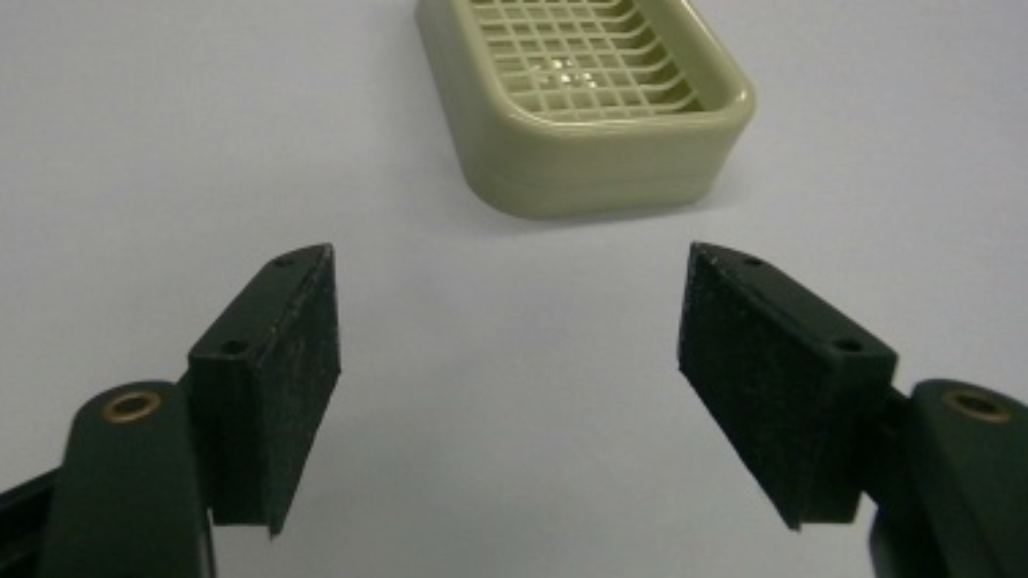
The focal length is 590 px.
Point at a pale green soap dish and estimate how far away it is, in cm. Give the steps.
Location: (595, 94)
Edges: (434, 70), (740, 70)
Size in pixels = 740 − 434 = 306 px
Physical size ≈ 9.7 cm
Depth = focal length × physical size ÷ size in pixels = 590 × 9.7 ÷ 306 = 18.7 cm
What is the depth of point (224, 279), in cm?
15.8
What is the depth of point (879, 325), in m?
0.170
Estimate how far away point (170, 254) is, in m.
0.160
